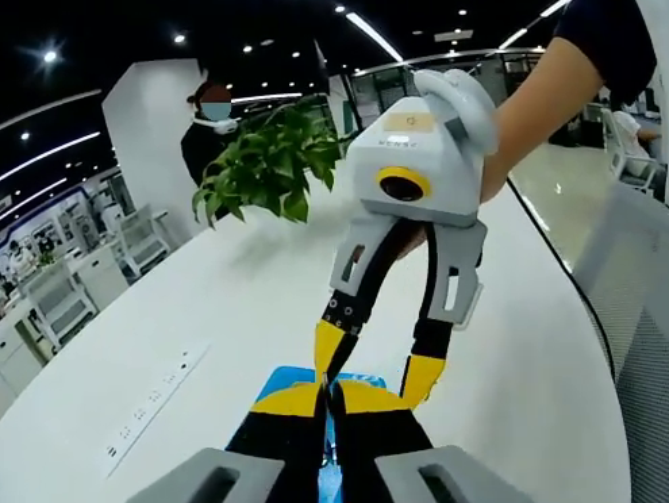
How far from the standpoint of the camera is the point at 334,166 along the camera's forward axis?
2.323 ft

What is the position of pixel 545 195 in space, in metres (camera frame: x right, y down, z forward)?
(2.344, -0.625, 2.492)

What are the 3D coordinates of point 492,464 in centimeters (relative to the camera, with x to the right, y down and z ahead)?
(14.0, 18.6, 16.8)

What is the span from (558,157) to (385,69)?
369.1 centimetres

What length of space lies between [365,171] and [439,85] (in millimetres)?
62

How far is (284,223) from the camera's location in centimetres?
92.3

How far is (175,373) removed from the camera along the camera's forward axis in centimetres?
38.4

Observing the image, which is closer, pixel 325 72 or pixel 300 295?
pixel 300 295

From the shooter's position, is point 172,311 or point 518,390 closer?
point 518,390

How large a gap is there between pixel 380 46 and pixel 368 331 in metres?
5.598

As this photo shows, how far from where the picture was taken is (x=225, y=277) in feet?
2.198

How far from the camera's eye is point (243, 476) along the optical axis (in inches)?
1.82

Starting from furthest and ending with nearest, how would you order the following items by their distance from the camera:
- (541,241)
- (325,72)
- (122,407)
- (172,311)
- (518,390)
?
(325,72) > (172,311) > (541,241) > (122,407) > (518,390)

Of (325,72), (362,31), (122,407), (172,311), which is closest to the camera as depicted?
(122,407)

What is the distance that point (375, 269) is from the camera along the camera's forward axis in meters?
0.188

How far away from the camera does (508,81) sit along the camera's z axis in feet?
14.072

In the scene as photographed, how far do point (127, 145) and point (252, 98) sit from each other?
255.4 centimetres

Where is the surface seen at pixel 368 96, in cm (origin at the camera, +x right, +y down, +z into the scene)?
(71.3, -319.8, 526.1)

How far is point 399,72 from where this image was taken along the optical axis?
15.909ft

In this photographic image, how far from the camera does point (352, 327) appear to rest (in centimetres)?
18.3

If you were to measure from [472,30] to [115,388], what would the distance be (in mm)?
6573

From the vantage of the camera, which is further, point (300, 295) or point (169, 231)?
point (169, 231)

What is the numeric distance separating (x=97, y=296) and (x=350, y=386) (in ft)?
8.654
